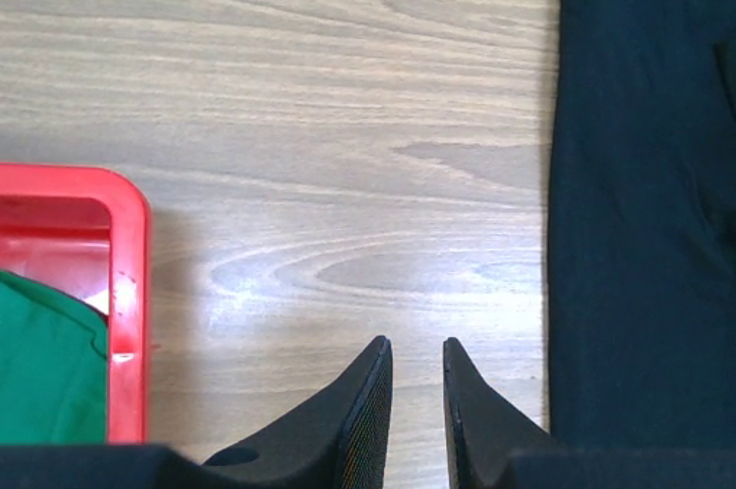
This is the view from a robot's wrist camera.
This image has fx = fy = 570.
<question>Looking at the image, does the black cloth at (700, 246) sit to the right of the end effector? Answer yes or no.</question>
<answer>Yes.</answer>
<question>Relative to the gripper, is the rigid red plastic tray at (68, 227) on the left? Answer yes or no.</question>
<answer>Yes.</answer>
<question>Along the direction of approach, how far does the black cloth at (700, 246) lie ahead of the tips, in mm? A rough figure will do.</question>
<answer>It's 183 millimeters.</answer>
